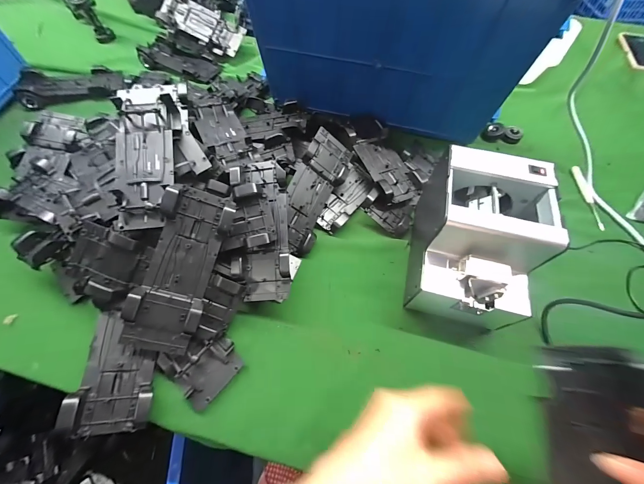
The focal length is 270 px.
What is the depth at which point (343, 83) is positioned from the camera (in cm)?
51.5

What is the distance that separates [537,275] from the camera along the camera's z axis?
55.7 cm

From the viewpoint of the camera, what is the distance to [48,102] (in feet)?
1.89

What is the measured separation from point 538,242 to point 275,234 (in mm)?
303

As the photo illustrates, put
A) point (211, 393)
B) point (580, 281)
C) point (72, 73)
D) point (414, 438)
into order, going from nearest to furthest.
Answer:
1. point (414, 438)
2. point (211, 393)
3. point (580, 281)
4. point (72, 73)

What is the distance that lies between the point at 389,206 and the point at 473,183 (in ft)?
0.39

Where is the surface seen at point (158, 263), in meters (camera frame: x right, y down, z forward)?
(-0.196, 0.026, 0.327)

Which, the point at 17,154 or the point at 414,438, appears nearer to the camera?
the point at 414,438

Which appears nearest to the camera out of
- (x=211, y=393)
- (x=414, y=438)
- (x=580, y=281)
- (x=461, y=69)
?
(x=414, y=438)

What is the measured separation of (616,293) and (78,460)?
3.124ft

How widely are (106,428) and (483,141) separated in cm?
75.0

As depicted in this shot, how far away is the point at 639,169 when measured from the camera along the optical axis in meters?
0.52

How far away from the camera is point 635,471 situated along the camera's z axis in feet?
0.63

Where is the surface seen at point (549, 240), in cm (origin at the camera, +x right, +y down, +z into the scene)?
(23.7, -0.2, 28.5)

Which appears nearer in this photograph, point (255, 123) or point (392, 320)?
point (392, 320)

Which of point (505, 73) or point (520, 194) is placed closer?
point (520, 194)

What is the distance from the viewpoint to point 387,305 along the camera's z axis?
0.39 m

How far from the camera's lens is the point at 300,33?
1.425 feet

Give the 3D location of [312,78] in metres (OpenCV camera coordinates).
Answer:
(-0.018, -0.303, 0.509)

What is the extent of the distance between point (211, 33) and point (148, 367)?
0.72 m

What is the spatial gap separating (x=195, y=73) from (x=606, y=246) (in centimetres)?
86.0

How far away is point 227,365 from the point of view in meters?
0.34

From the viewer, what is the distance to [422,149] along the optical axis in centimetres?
51.5
